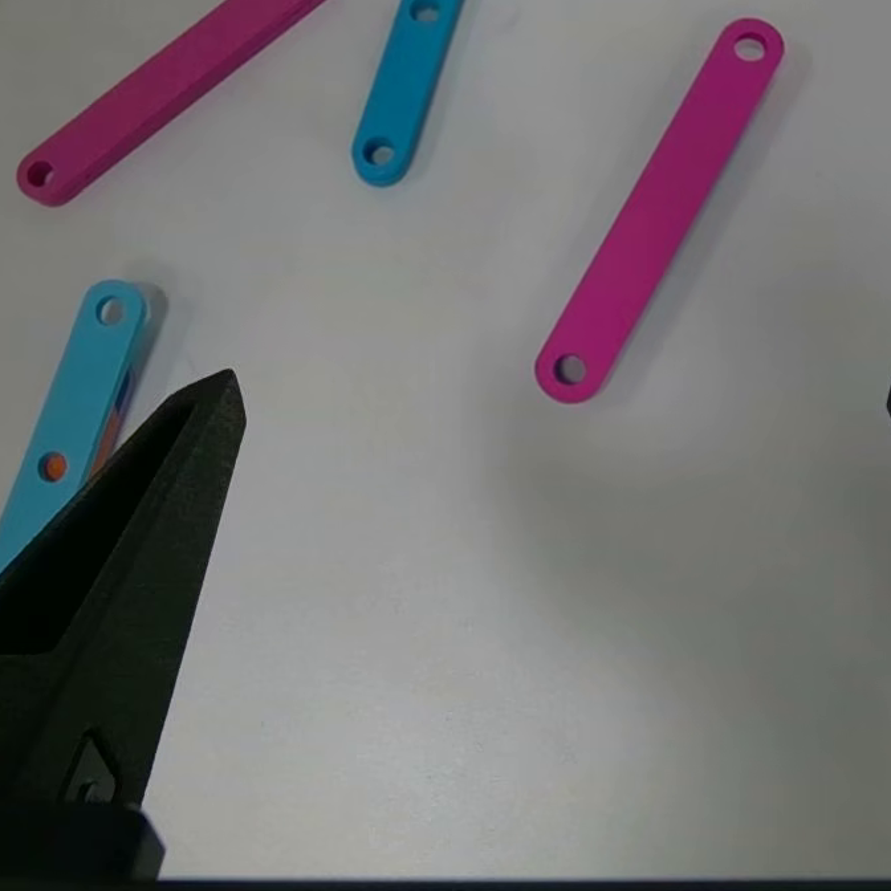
**the pink bar how wide**
0.020 meters

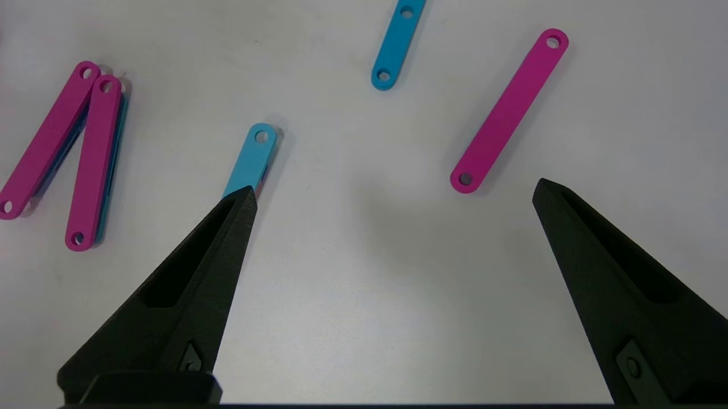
**the loose pink bar how wide**
0.019 meters

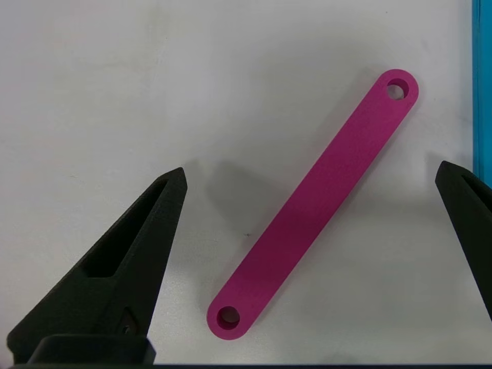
**the loose slanted pink bar how wide**
0.018 meters

